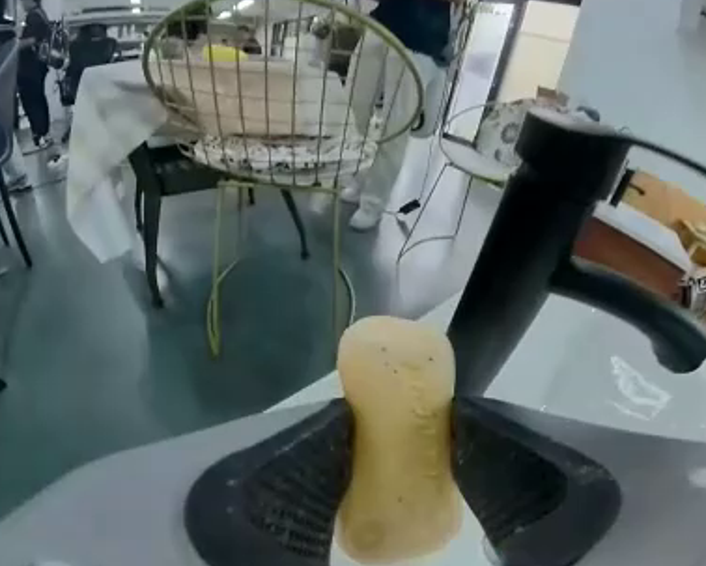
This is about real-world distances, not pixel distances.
### What is the distance between the spot at (518, 36) and the spot at (479, 223), measured point to point?
3.70m.

### Between the spot at (523, 14) and the spot at (458, 226), how far is it?
4.10m.

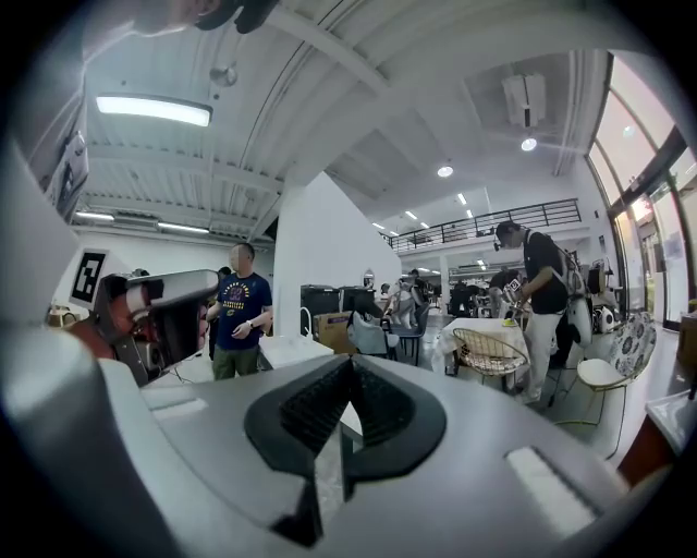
### What is the distance between the spot at (485, 150) and the spot at (429, 257), measured point to point?
4.59m.

### Between the spot at (433, 155) and the spot at (337, 218), how far is it?
4.88m.

